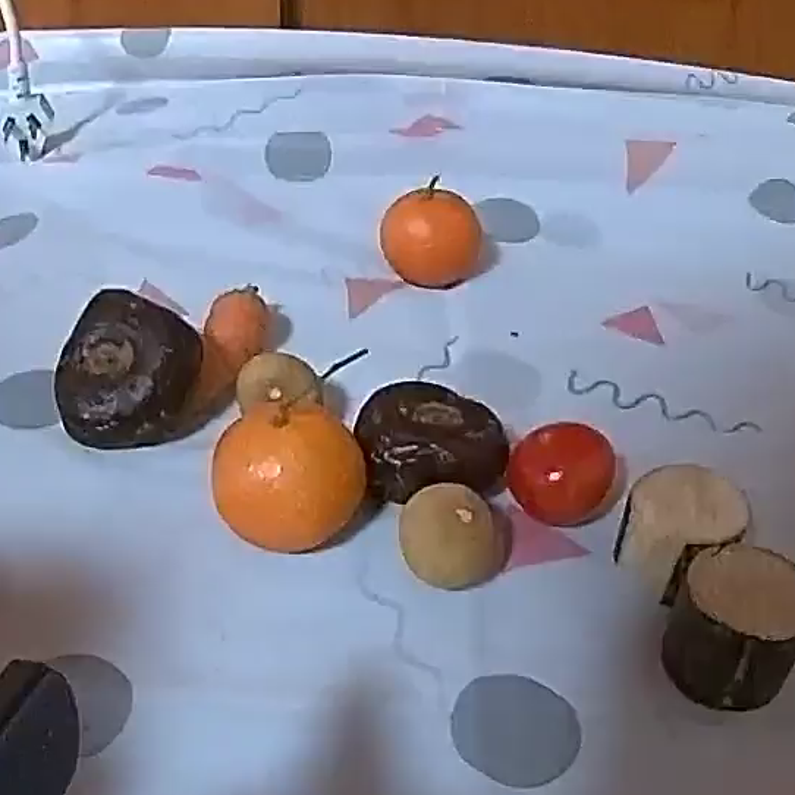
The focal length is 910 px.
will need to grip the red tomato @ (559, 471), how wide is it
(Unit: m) For the red tomato @ (559, 471), the width is 0.032 m.
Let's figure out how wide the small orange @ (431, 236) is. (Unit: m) Edge to edge, the small orange @ (431, 236) spans 0.040 m.
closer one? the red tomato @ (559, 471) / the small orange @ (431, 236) Weighing the red tomato @ (559, 471) against the small orange @ (431, 236) for camera distance, the nearer is the red tomato.
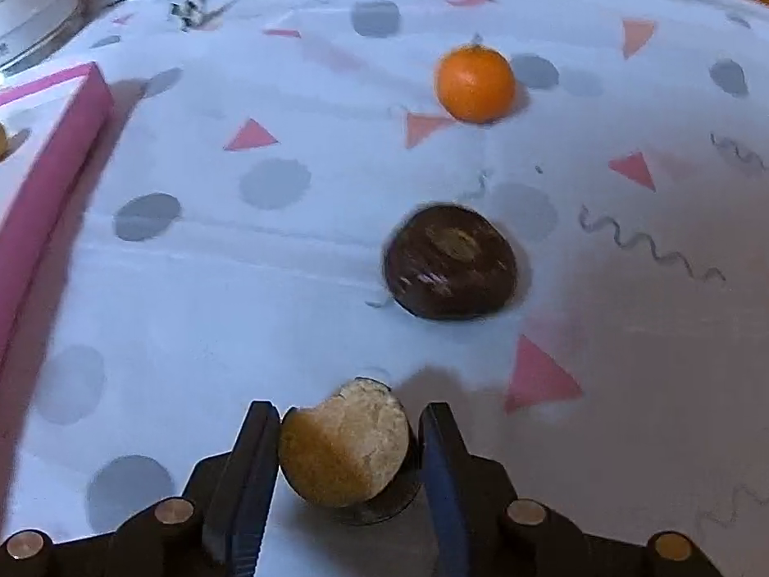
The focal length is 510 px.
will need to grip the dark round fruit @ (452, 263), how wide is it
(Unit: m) For the dark round fruit @ (452, 263), the width is 0.044 m.
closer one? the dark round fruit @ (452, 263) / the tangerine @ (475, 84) Weighing the dark round fruit @ (452, 263) against the tangerine @ (475, 84) for camera distance, the nearer is the dark round fruit.
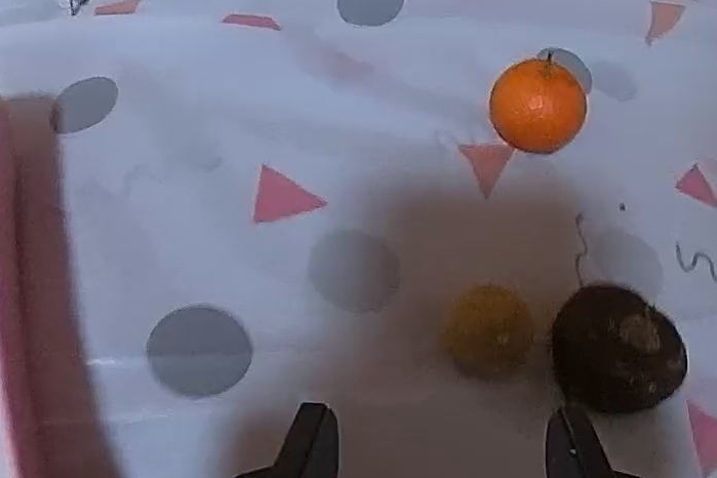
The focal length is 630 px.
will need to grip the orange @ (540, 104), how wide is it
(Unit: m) For the orange @ (540, 104), the width is 0.040 m.
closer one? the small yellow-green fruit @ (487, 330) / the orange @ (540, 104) Weighing the small yellow-green fruit @ (487, 330) against the orange @ (540, 104) for camera distance, the nearer is the small yellow-green fruit.
